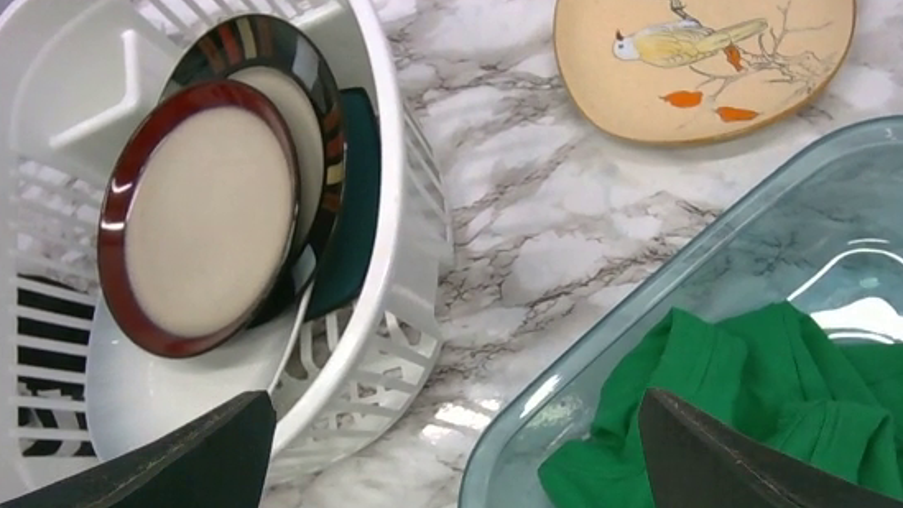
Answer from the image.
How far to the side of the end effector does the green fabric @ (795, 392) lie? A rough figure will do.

Something like 17 centimeters to the right.

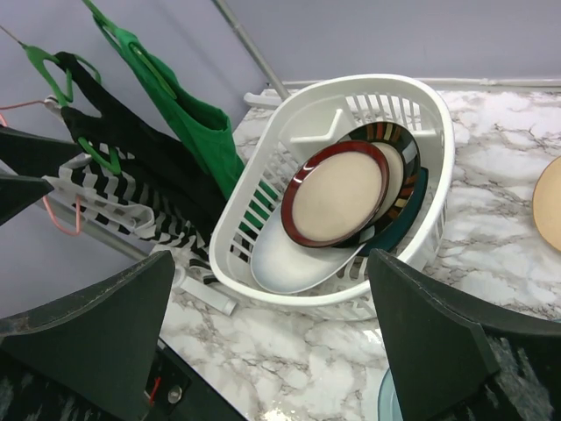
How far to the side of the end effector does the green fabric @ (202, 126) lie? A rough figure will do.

Something like 12 centimeters to the left.

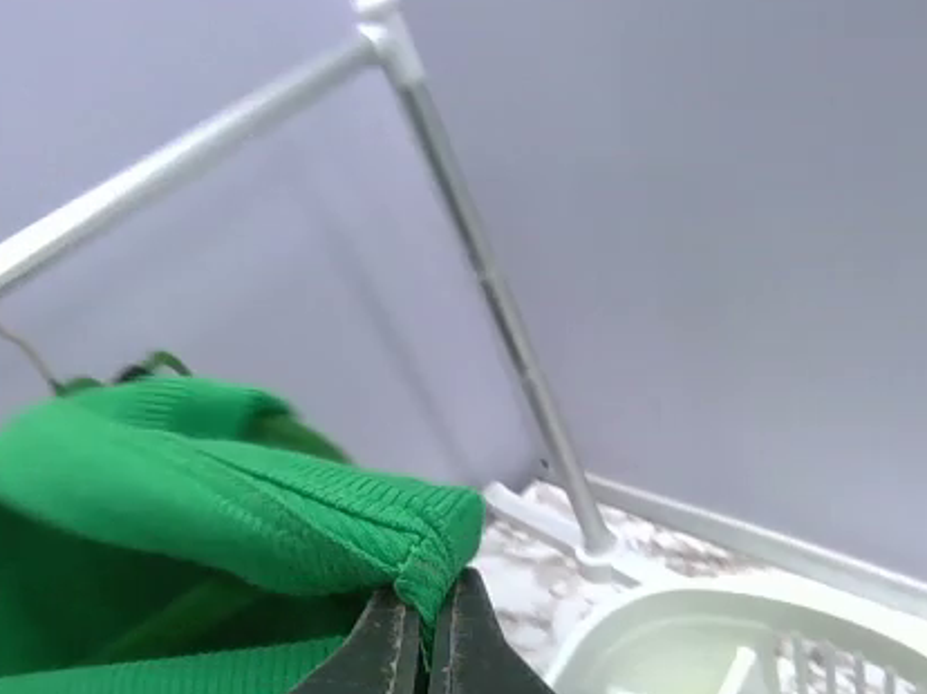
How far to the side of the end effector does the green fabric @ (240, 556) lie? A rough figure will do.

Something like 3 centimeters to the left.

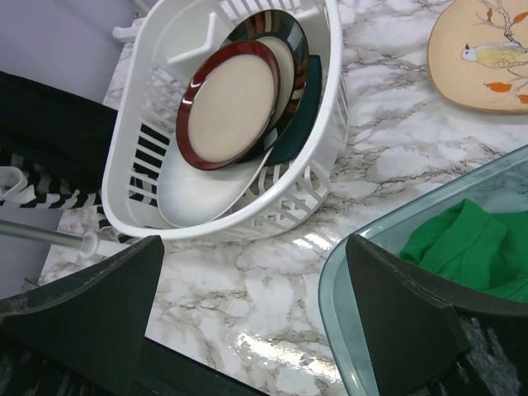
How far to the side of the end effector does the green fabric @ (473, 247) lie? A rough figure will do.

Something like 20 centimeters to the right.

